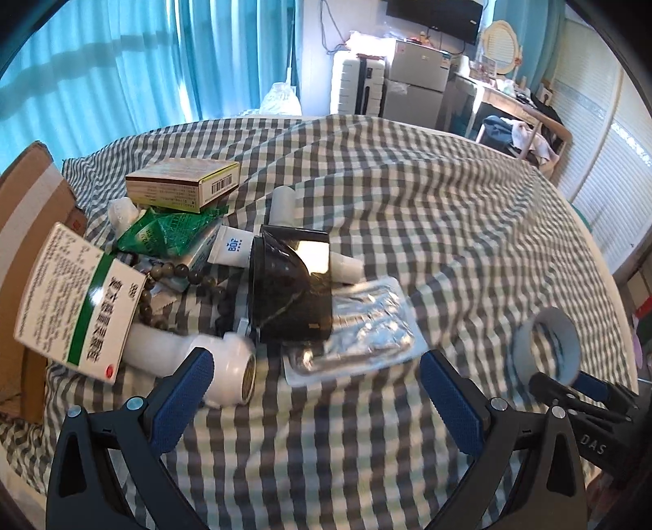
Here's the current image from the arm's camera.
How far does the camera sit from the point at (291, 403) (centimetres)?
Around 14.5 cm.
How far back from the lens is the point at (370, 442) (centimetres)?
Around 13.9 cm.
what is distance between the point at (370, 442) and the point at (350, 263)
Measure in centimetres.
Around 13.0 cm.
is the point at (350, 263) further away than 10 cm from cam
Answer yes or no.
Yes.
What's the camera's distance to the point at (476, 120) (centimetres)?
Around 118.4 cm.
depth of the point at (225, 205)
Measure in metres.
Around 0.223 m.
